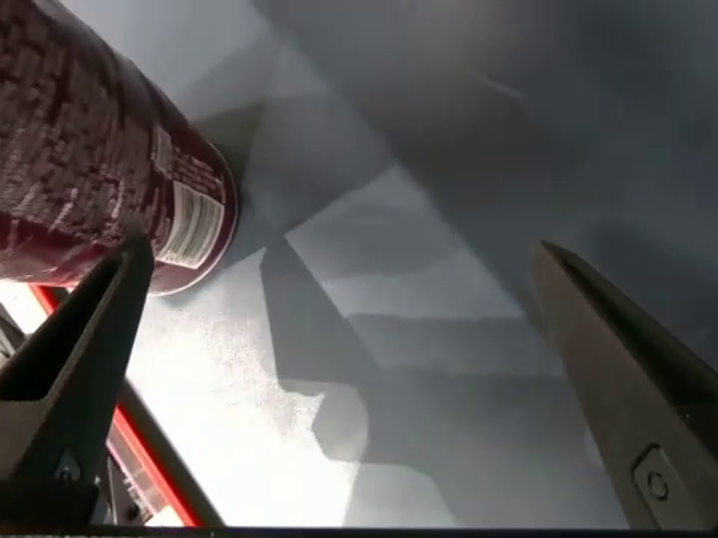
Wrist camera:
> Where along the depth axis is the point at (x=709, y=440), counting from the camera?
7 cm
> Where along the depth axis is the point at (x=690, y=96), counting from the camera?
20 cm
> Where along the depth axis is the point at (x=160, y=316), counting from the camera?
20 cm
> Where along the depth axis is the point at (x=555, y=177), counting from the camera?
19 cm
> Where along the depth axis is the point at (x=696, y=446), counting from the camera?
7 cm
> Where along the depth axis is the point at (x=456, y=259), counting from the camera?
19 cm
